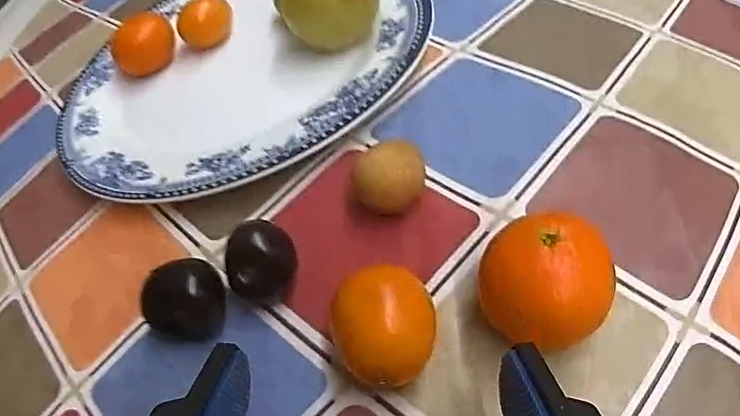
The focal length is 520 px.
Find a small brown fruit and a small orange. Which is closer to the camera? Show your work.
Small brown fruit: at (388, 178), depth ~ 17.6 cm
Small orange: at (384, 324), depth ~ 13.7 cm
Compare the depths: 13.7 < 17.6
Closer to the camera: small orange
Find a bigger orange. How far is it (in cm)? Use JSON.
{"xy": [547, 280], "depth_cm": 13.1}
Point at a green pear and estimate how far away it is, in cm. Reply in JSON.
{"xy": [329, 4], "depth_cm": 23.0}
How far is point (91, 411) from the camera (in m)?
0.16
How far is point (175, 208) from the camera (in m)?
0.21
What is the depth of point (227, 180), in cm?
19.8
